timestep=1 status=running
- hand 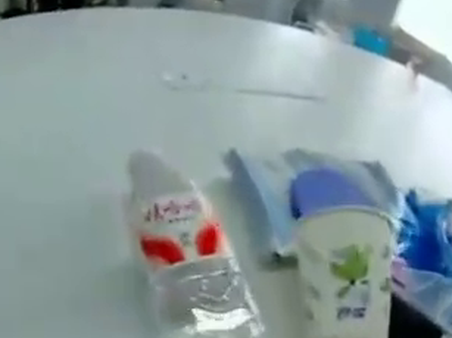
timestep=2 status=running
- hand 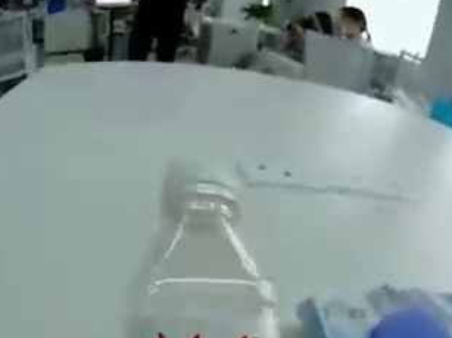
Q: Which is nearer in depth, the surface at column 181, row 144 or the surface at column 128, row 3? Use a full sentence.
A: The nearer to the camera, of the surface at column 181, row 144 and the surface at column 128, row 3, is the surface at column 181, row 144.
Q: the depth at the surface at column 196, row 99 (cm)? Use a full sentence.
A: Judging by eye, the surface at column 196, row 99 is 59.3 cm from the camera.
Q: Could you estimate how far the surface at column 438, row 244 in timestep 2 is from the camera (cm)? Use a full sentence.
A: The z-distance from the camera to the surface at column 438, row 244 in timestep 2 is 33.8 cm.
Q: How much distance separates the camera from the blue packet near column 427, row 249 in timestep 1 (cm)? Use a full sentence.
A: The distance from the camera to the blue packet near column 427, row 249 in timestep 1 is 22.5 cm.
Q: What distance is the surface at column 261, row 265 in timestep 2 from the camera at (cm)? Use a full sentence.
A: Judging by eye, the surface at column 261, row 265 in timestep 2 is 25.4 cm from the camera.
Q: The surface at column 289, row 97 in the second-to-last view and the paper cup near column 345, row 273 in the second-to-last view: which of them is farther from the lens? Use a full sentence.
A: Depth comparison of the surface at column 289, row 97 in the second-to-last view and the paper cup near column 345, row 273 in the second-to-last view: the farther is the surface at column 289, row 97 in the second-to-last view.
